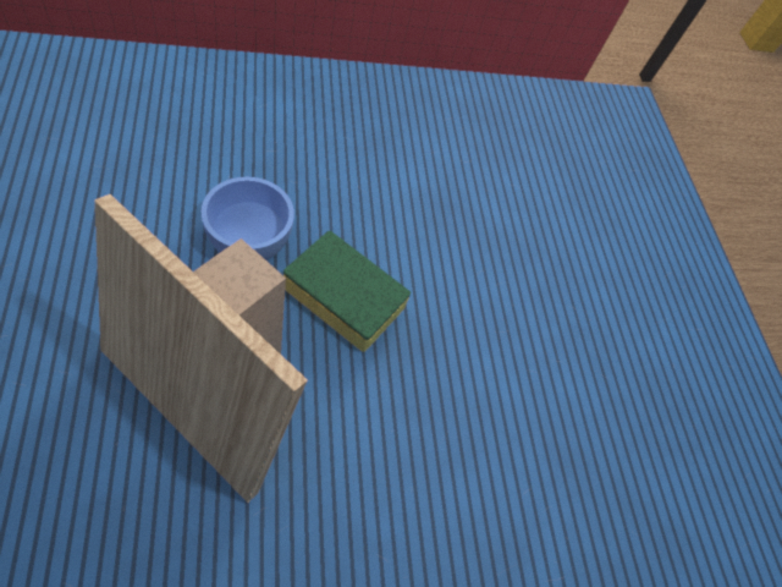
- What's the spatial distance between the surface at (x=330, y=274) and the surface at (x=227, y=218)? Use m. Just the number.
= 0.125
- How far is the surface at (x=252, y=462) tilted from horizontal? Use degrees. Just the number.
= 77
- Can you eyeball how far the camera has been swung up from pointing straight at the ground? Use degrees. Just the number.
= 32
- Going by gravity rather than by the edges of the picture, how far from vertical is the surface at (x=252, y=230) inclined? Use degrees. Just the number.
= 90
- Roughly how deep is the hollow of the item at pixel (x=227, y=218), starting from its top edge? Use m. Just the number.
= 0.028
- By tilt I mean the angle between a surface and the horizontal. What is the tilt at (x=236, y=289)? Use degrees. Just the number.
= 0
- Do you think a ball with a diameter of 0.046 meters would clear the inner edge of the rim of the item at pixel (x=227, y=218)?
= yep
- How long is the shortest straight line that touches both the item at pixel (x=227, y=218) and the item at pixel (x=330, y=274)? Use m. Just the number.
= 0.022
